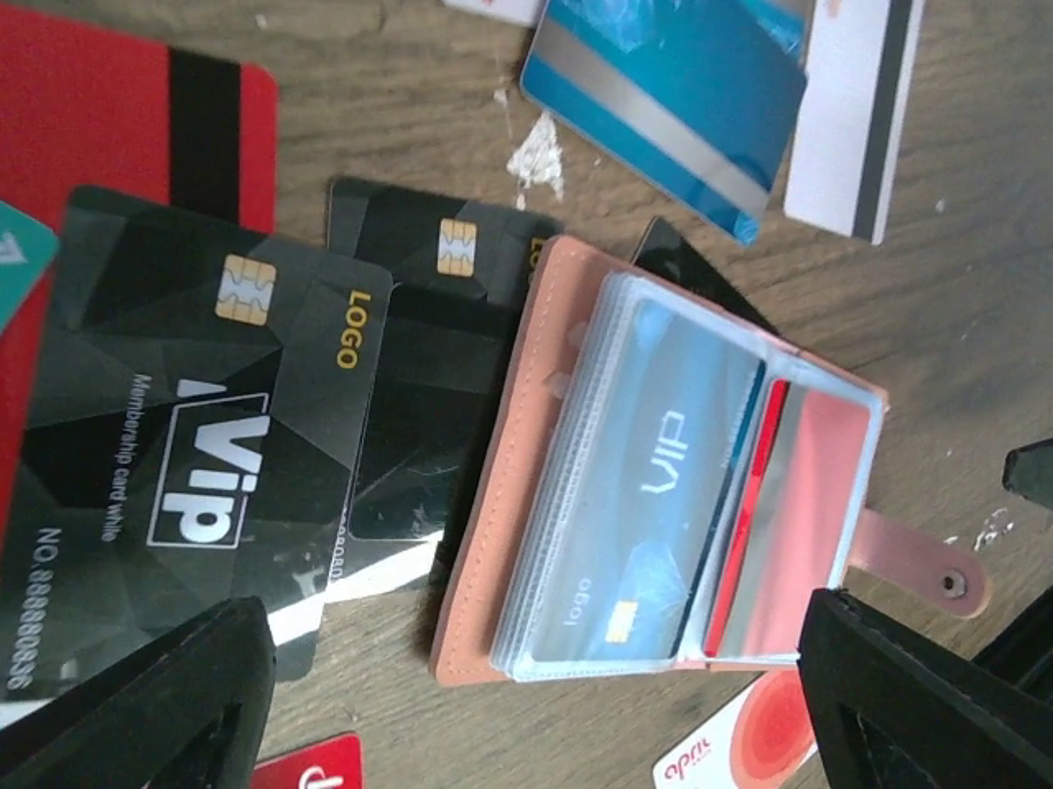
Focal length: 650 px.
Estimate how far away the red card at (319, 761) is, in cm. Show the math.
True size ~ 2.0 cm
Endpoints: (270, 761), (361, 761)
Size in pixels = 361 - 270 = 91 px
Distance from the camera = focal length * true size / size in pixels = 650 * 2.0 / 91 = 14.3 cm
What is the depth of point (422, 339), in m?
0.14
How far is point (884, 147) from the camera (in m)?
0.21
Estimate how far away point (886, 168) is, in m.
0.21
